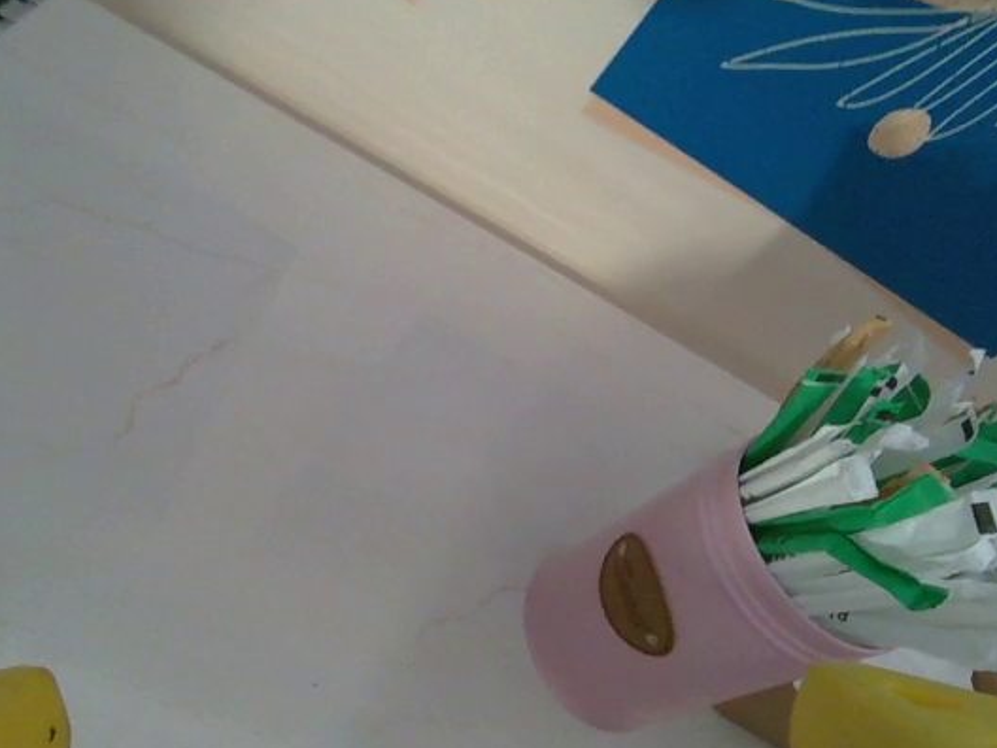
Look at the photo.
<question>Which way does the pink cup travel if it's shoved inward, toward the photo's middle, right or left?</question>
<answer>left</answer>
<question>Going to the pink cup and then back again, does the gripper move rightward first, in the camera's view?</question>
<answer>yes</answer>
